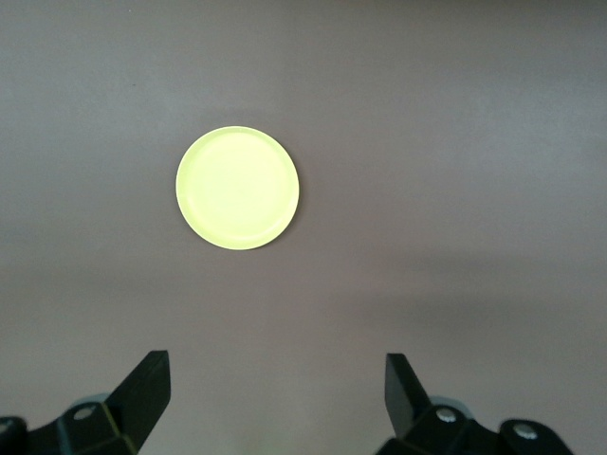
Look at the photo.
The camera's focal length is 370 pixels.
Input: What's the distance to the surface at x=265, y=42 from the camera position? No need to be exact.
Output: About 0.53 m
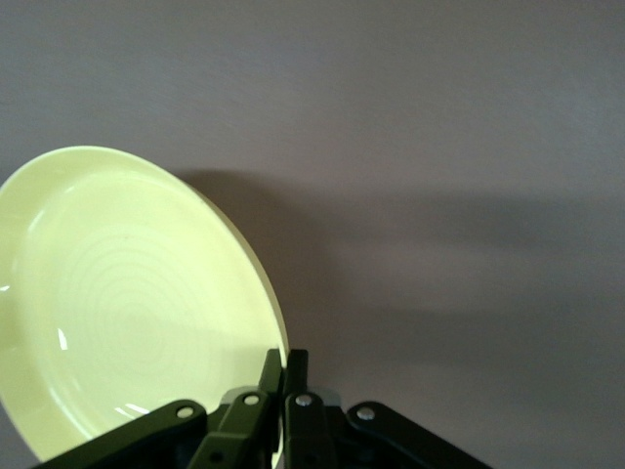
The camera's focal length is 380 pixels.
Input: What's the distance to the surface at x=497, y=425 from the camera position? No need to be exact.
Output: About 0.25 m
